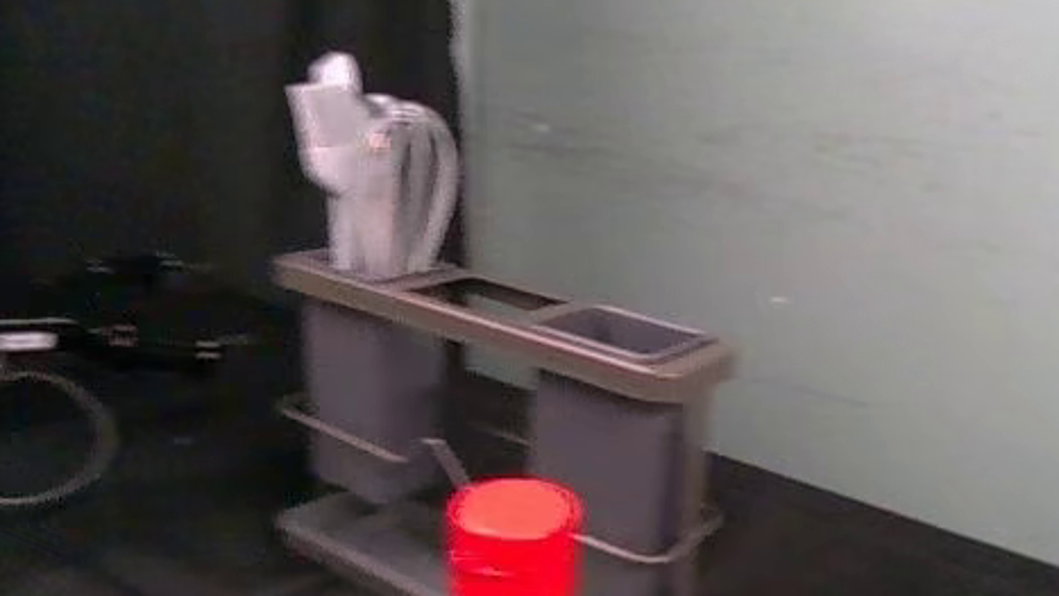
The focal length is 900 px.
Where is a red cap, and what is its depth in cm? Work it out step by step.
Pixel: (513, 529)
Opposite edges: (447, 549), (577, 549)
Apparent size = 577 − 447 = 130 px
True size ≈ 2.9 cm
Depth = focal length × true size / apparent size = 900 × 2.9 / 130 = 20.1 cm
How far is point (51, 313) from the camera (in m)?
0.474
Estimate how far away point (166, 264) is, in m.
0.538
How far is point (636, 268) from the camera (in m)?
1.009
